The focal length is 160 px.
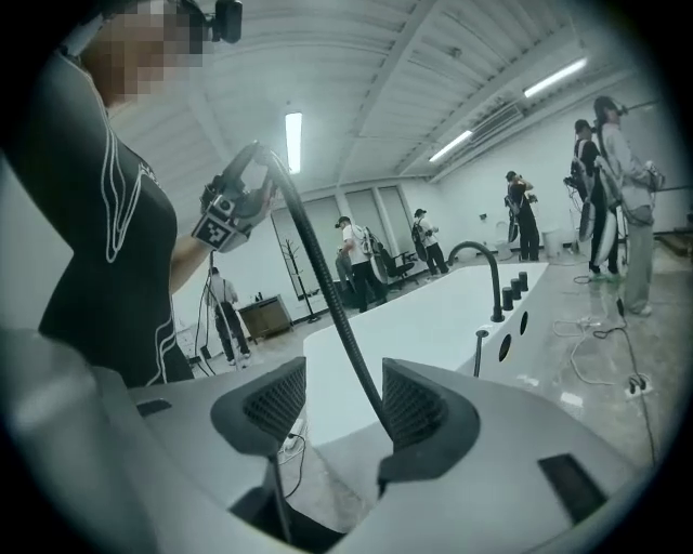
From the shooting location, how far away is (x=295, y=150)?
167.0 cm

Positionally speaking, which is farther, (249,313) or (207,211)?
(249,313)

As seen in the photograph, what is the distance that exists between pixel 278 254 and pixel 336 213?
154.0 cm

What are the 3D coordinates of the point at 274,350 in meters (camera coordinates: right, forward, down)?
(-1.052, 2.233, 1.069)

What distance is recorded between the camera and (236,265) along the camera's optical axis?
2.891m

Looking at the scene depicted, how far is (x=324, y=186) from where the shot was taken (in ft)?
10.417

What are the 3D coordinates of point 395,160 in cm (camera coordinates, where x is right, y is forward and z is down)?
(113.7, 307.8, -263.5)

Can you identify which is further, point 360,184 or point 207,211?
point 360,184

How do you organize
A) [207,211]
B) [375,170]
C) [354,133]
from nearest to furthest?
[207,211], [354,133], [375,170]

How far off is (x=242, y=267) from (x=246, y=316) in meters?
1.009

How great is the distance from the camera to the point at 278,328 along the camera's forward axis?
2.722 meters

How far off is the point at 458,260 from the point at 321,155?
399.2 cm

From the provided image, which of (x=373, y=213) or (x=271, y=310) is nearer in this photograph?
(x=271, y=310)

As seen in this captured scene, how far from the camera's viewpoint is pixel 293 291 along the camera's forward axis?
3.236 meters

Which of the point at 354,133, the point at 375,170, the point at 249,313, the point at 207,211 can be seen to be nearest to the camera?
the point at 207,211

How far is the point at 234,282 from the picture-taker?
9.425ft

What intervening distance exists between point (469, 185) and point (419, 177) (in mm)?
1355

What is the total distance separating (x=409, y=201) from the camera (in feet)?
12.554

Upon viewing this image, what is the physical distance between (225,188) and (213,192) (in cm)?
2.1

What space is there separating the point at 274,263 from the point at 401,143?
134.10 inches

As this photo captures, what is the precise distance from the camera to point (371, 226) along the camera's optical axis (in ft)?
12.163

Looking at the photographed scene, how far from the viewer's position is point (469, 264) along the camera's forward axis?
10.790 ft

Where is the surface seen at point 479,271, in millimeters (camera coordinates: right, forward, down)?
(1041, 1055, -62)
